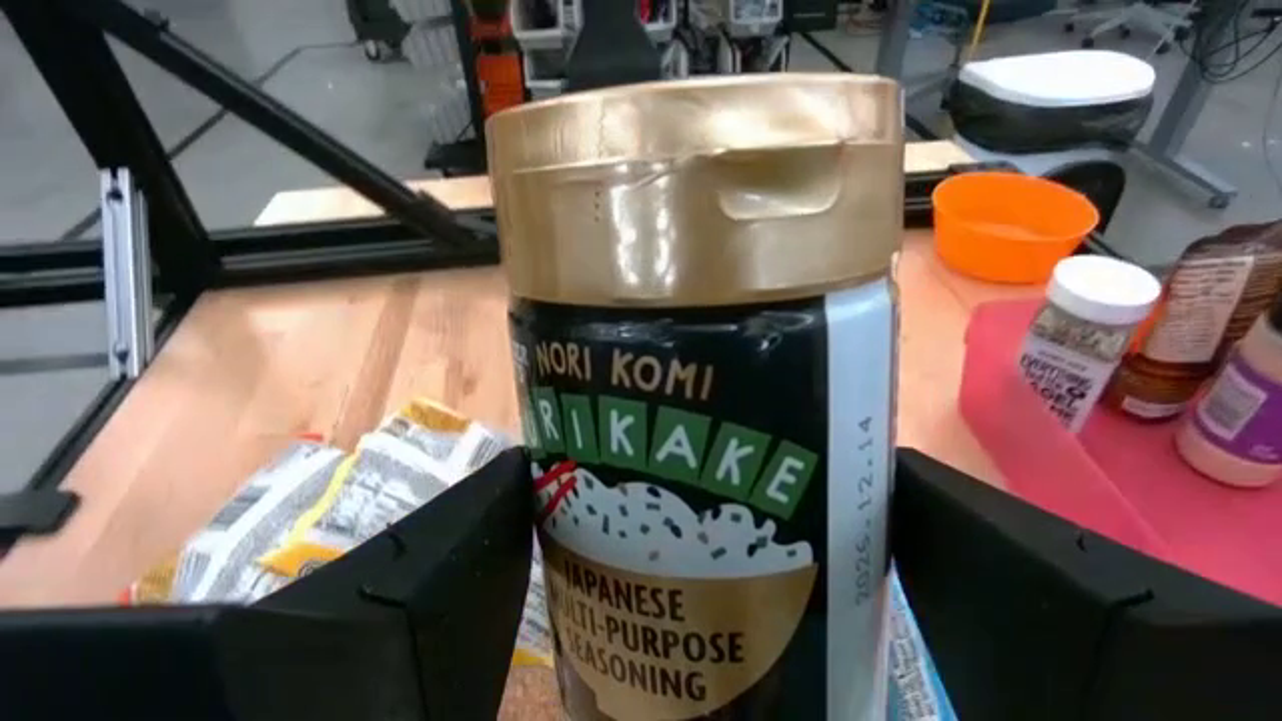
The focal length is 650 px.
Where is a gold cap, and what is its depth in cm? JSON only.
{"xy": [696, 191], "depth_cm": 6.8}
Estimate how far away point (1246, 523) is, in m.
0.33
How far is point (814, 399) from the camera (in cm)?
7.4
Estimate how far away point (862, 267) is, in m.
0.07
